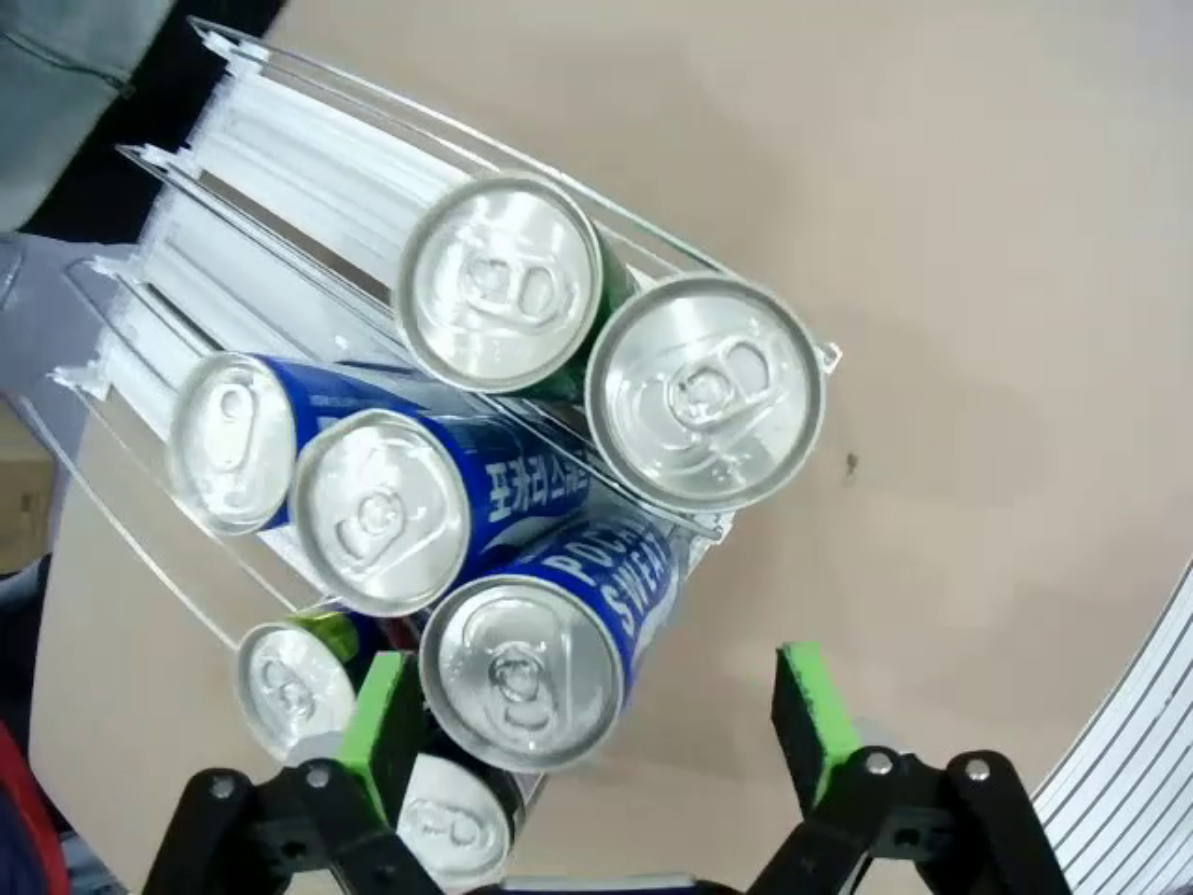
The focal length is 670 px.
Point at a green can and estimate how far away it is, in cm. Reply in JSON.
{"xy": [507, 289], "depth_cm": 15.1}
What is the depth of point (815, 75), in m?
0.264
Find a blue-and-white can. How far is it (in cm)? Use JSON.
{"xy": [532, 651], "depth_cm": 15.4}
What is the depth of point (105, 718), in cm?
38.0
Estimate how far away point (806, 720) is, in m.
0.118
